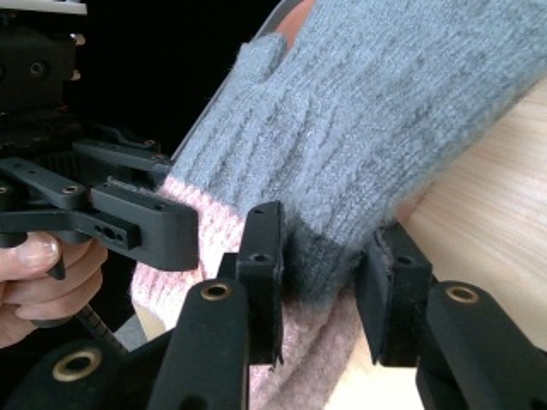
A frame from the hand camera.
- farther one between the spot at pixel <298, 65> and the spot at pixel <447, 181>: The spot at pixel <447, 181>
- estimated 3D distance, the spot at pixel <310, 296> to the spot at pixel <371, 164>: 35 mm
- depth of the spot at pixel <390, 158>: 85 mm
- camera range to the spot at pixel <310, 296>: 92 mm
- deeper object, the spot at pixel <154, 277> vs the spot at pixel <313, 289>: The spot at pixel <154, 277>
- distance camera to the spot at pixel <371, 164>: 86 mm
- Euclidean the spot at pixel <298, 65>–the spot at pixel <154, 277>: 102 mm
